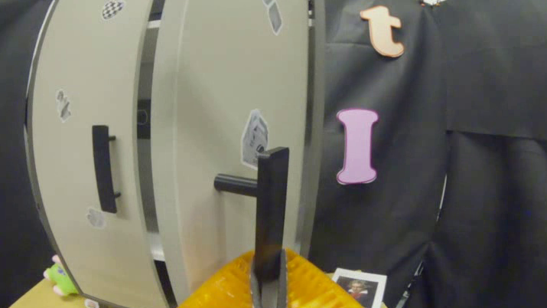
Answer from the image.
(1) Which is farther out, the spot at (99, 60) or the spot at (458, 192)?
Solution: The spot at (458, 192).
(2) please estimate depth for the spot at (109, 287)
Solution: 37.8cm.
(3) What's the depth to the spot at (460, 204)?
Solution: 80.4cm.
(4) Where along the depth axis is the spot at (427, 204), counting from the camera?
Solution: 91.9cm.
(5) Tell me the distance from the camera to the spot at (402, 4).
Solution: 82.4cm.
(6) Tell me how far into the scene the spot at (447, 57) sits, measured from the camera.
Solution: 80.6cm.
